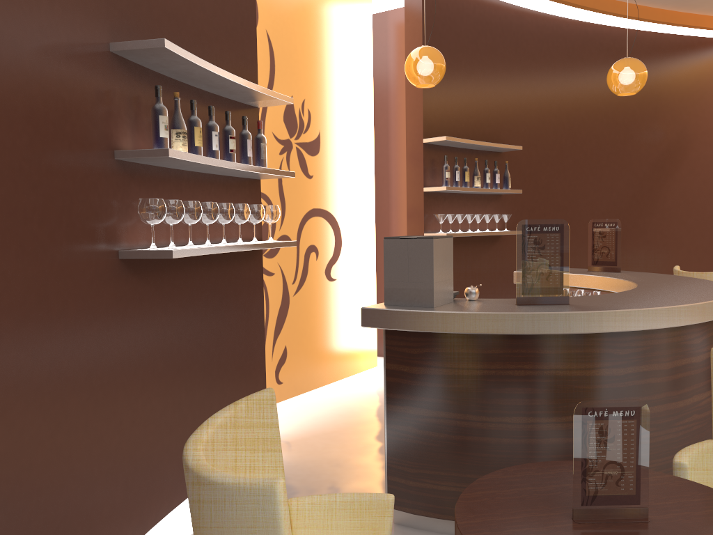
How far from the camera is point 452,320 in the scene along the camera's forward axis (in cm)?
282

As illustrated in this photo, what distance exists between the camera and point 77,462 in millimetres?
2338

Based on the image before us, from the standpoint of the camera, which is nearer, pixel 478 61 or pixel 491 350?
pixel 491 350

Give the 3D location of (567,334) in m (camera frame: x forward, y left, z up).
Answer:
(2.81, -0.96, -0.31)

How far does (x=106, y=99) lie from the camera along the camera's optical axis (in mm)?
2547

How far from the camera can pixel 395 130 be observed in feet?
22.0

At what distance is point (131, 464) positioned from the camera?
8.96 ft

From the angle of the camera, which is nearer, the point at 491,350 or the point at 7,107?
the point at 7,107

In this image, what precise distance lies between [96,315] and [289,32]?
357 centimetres

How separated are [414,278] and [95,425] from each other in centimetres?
154

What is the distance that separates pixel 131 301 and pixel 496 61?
16.4ft

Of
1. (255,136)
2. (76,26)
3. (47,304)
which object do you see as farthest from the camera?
(255,136)

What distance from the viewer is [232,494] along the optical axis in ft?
3.97

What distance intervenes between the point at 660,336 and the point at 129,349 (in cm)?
245

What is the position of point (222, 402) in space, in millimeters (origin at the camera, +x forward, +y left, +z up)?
(3538, 768, -776)

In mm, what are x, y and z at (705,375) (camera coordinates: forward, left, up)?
(3157, -1785, -550)

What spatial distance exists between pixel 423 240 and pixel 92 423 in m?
1.64

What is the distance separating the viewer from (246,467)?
1.74m

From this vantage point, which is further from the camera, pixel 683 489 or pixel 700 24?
pixel 700 24

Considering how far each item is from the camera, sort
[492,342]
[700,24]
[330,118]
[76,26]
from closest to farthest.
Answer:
[76,26]
[492,342]
[330,118]
[700,24]

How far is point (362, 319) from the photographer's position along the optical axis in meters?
3.03

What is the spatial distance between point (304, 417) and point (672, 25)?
6502mm

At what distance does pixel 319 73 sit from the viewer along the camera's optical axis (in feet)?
18.4
